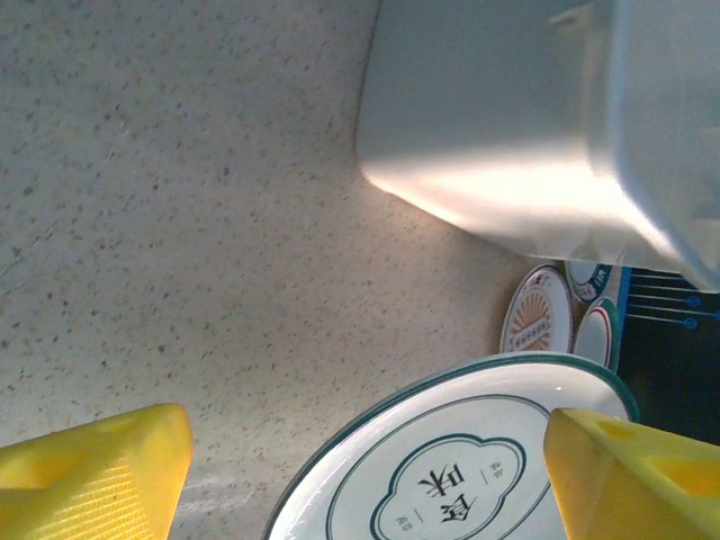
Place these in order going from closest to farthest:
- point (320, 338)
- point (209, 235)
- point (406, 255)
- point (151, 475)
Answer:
point (151, 475) → point (209, 235) → point (320, 338) → point (406, 255)

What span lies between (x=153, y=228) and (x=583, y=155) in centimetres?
20.7

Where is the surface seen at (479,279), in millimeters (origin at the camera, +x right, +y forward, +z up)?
(120, 438, -10)

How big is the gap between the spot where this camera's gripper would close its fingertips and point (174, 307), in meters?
0.177

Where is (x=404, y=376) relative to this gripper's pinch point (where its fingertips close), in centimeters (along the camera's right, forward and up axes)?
(3.6, 27.7, -5.6)

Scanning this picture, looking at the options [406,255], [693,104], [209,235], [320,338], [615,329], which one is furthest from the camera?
[615,329]

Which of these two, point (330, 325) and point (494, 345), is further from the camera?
point (494, 345)

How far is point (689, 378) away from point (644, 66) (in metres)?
0.575

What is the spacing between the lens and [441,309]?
15.67 inches

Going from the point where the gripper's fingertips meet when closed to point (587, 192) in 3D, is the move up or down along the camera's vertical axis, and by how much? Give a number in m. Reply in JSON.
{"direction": "up", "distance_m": 0.070}

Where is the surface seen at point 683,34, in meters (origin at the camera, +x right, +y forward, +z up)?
(0.276, 0.371, 0.201)

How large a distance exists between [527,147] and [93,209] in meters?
0.208

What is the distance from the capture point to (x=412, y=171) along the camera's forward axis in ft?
0.930

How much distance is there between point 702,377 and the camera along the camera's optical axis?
71.1 centimetres

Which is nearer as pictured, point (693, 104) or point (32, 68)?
point (32, 68)

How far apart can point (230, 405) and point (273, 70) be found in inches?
8.09

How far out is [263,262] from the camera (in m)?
0.272

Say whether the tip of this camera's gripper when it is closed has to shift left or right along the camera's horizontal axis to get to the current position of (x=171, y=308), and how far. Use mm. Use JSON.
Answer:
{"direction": "left", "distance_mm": 103}

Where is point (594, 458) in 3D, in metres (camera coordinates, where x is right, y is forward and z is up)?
(0.040, 0.074, -0.032)

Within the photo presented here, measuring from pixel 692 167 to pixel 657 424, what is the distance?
552 millimetres

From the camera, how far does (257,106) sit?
26.1cm

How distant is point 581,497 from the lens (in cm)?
7.9

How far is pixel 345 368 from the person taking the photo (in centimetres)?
32.5

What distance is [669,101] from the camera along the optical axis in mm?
403

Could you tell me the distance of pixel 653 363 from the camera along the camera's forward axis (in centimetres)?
75.6
